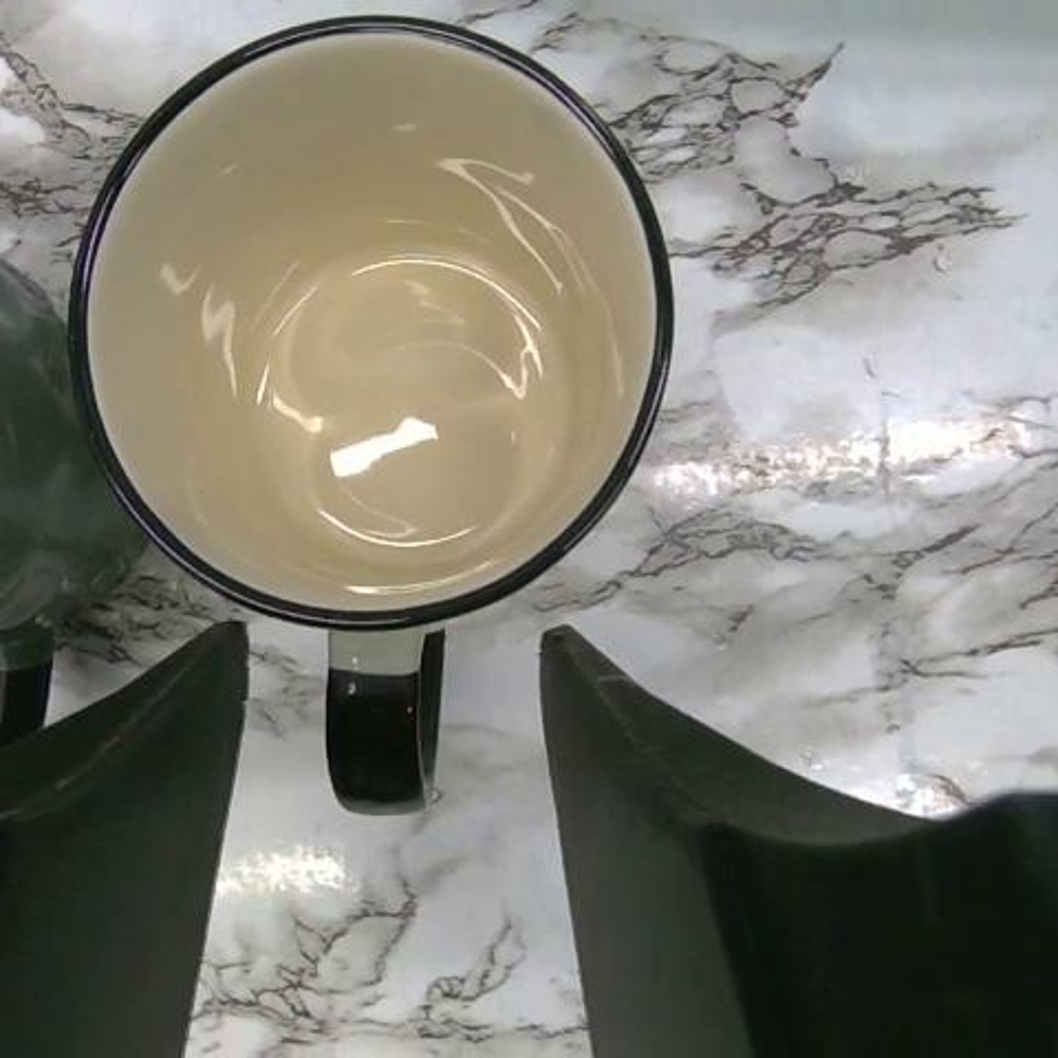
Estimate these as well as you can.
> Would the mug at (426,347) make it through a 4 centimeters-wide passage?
No
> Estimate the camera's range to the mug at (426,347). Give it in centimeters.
19.7 centimeters
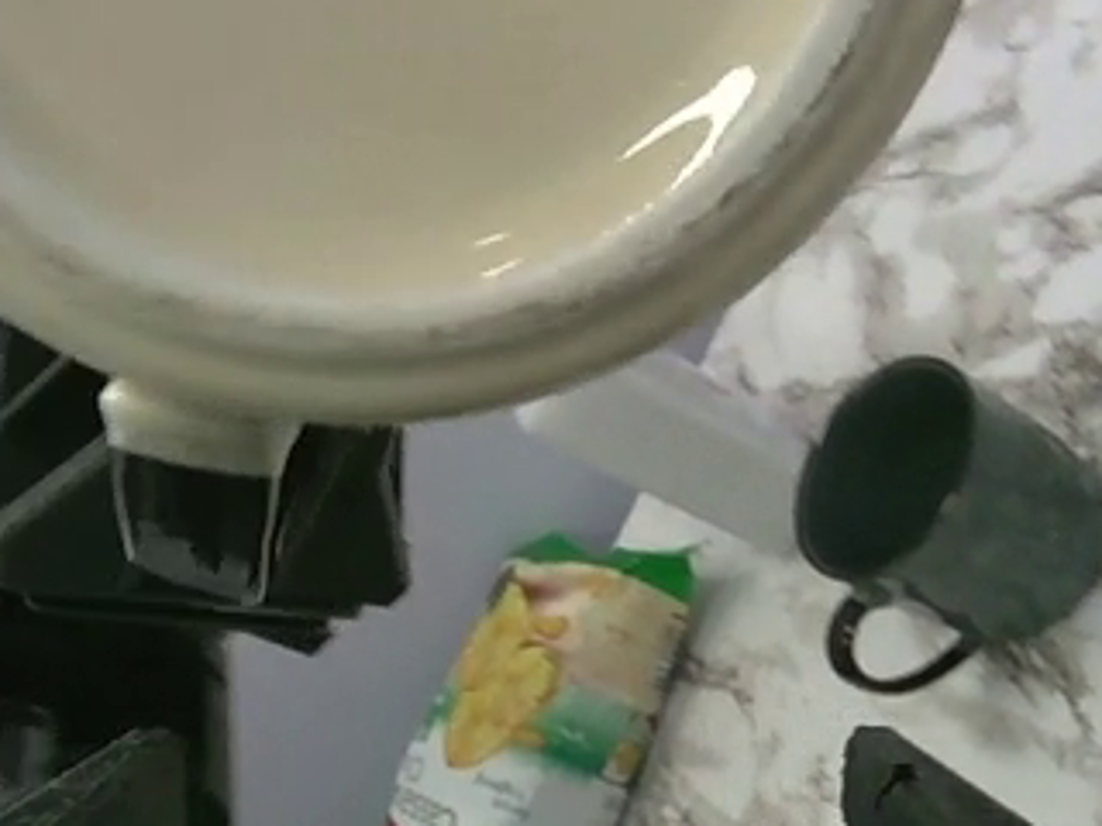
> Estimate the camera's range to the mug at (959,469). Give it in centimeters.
46.7 centimeters
